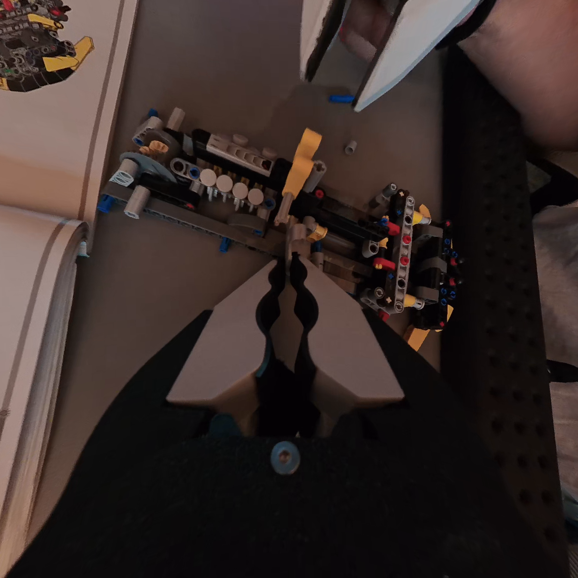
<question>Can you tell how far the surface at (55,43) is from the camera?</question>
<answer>Looks like 14.0 centimeters.</answer>
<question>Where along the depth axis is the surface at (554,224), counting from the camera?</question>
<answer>About 28.6 centimeters from the camera.</answer>
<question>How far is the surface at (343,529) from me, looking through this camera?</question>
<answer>Its depth is about 4.1 centimeters.</answer>
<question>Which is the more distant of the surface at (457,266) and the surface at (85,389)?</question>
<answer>The surface at (457,266) is further.</answer>
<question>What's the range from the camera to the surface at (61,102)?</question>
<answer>Maybe 13.4 centimeters.</answer>
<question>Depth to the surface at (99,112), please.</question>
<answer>Roughly 14.0 centimeters.</answer>
